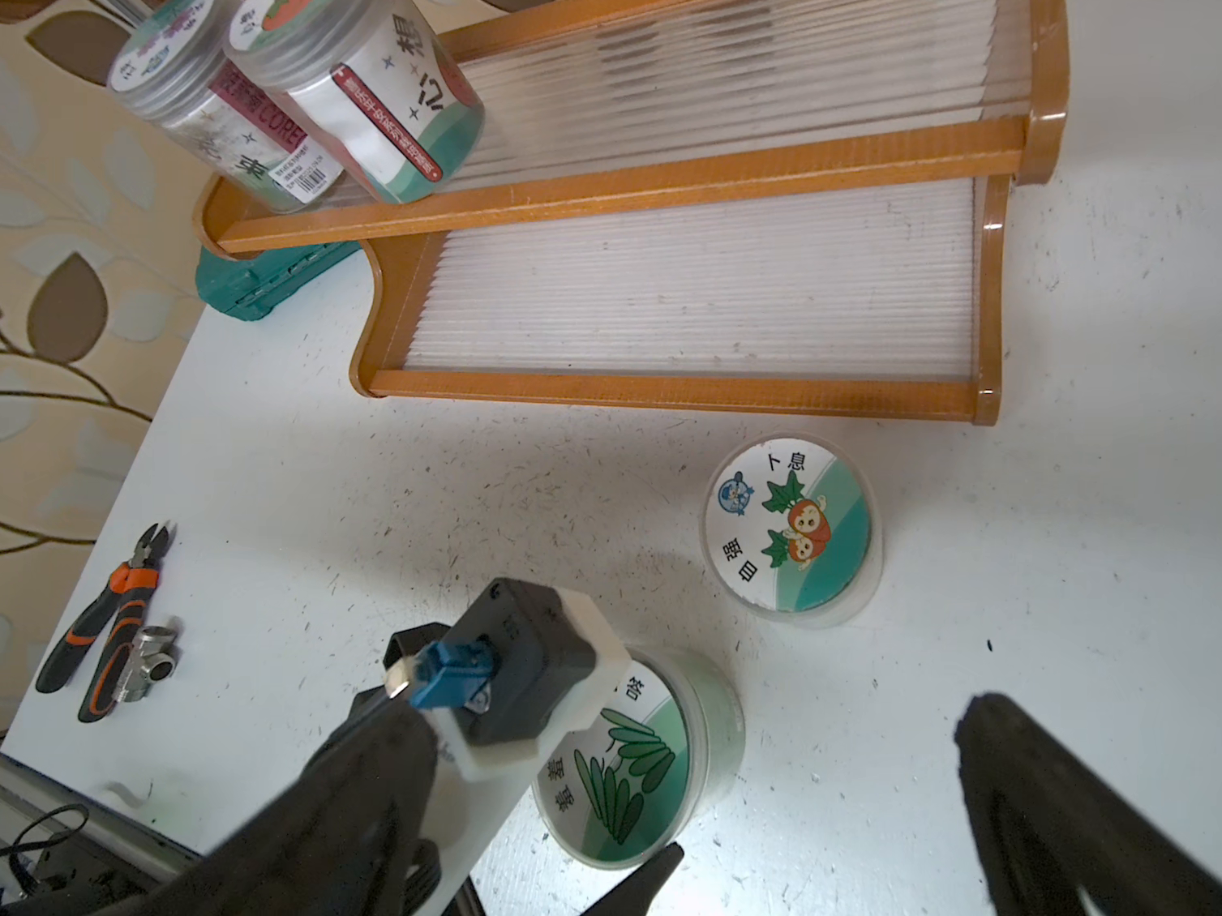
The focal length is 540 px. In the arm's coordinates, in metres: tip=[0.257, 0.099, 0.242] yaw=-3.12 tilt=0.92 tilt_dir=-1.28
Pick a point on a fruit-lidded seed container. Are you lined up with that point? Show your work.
Fruit-lidded seed container: pixel (788, 530)
Spot straight below the gripper: (827, 697)
Offset right in the image ~ -0.002 m
Offset up in the image ~ 0.067 m
Image right, in the arm's axes = (cos(yaw), sin(yaw)) = (cos(-3.12), sin(-3.12)) = (-1.000, -0.022)
Image up, in the arm's axes = (-sin(yaw), cos(yaw)) = (0.022, -1.000)
Move = offset right * image right + offset up * image up = -0.002 * (-1.000, -0.022) + 0.067 * (0.022, -1.000) = (0.003, -0.067) m
New position = tip + move = (0.257, 0.099) + (0.003, -0.067) = (0.260, 0.032) m
Distance to move = sqrt(0.003**2 + (-0.067)**2) = 0.067 m
Lined up (within 0.02 m)? 0.067 >= 0.02, so no
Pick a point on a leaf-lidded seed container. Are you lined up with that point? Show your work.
Leaf-lidded seed container: pixel (633, 761)
Spot straight below the gripper: (827, 697)
Offset right in the image ~ -0.077 m
Offset up in the image ~ -0.023 m
Image right, in the arm's axes = (cos(yaw), sin(yaw)) = (cos(-3.12), sin(-3.12)) = (-1.000, -0.022)
Image up, in the arm's axes = (-sin(yaw), cos(yaw)) = (0.022, -1.000)
Move = offset right * image right + offset up * image up = -0.077 * (-1.000, -0.022) + (-0.023) * (0.022, -1.000) = (0.076, 0.025) m
New position = tip + move = (0.257, 0.099) + (0.076, 0.025) = (0.333, 0.124) m
Distance to move = sqrt(0.076**2 + 0.025**2) = 0.080 m
Lined up (within 0.02 m)? 0.080 >= 0.02, so no
